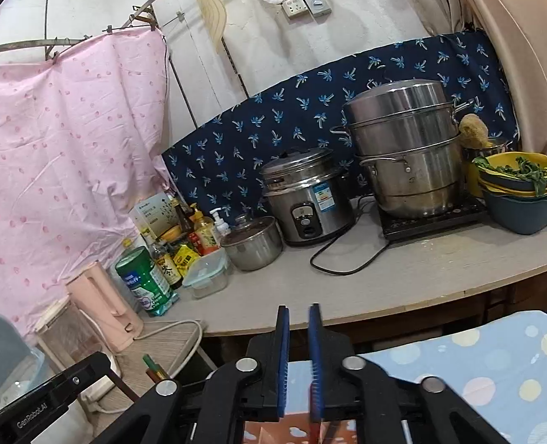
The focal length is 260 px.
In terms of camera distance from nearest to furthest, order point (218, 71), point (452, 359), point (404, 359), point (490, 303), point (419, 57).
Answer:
1. point (452, 359)
2. point (404, 359)
3. point (490, 303)
4. point (419, 57)
5. point (218, 71)

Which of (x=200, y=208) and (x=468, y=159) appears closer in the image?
(x=468, y=159)

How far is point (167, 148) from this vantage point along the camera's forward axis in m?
1.154

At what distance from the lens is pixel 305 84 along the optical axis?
0.828 meters

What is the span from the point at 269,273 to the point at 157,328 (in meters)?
0.353

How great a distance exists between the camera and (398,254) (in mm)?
540

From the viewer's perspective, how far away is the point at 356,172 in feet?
3.001

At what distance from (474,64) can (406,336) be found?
895mm

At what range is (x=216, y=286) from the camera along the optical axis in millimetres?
730

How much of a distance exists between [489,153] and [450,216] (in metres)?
0.251

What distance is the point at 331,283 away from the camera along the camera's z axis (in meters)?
0.551

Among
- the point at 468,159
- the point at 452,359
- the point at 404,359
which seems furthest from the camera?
the point at 468,159

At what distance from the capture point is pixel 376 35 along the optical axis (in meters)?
0.769

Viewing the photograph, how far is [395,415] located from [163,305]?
825 mm

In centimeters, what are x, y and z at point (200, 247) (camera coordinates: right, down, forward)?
(-28.0, 9.4, 97.0)

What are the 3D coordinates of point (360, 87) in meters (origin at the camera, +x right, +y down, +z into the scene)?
(0.285, -0.478, 0.777)

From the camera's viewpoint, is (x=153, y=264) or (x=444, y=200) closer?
(x=444, y=200)

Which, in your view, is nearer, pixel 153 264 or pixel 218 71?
pixel 153 264

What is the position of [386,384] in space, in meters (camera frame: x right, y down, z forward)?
(0.031, 0.045, 0.057)

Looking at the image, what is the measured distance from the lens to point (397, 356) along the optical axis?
33.5cm

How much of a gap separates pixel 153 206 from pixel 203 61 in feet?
2.282

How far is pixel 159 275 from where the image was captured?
76.6 centimetres

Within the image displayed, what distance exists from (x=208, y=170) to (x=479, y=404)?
45.44 inches
